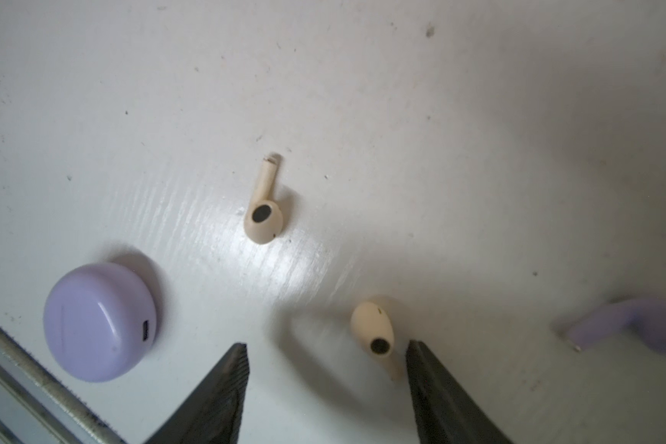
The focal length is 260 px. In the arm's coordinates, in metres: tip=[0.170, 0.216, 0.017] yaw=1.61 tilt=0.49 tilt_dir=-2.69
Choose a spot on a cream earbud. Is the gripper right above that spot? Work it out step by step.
Cream earbud: pixel (372, 329)
Spot straight below the gripper: (331, 340)
Gap right in the image: about 0.017 m
Gap up in the image: about 0.010 m
Image right, in the arm's axes = (cos(yaw), sin(yaw)) = (cos(1.61), sin(1.61)) = (-0.039, 0.999)
Image up, in the arm's axes = (-sin(yaw), cos(yaw)) = (-0.999, -0.039)
Move = gap right * image right + gap up * image up = 0.017 * (-0.039, 0.999) + 0.010 * (-0.999, -0.039) = (-0.011, 0.017) m
New position = tip + move = (0.170, 0.216) + (-0.011, 0.017) = (0.159, 0.233) m
Distance to move = sqrt((-0.011)^2 + 0.017^2) = 0.02025 m
Lined up (within 0.02 m)? 0.02025 >= 0.02, so no
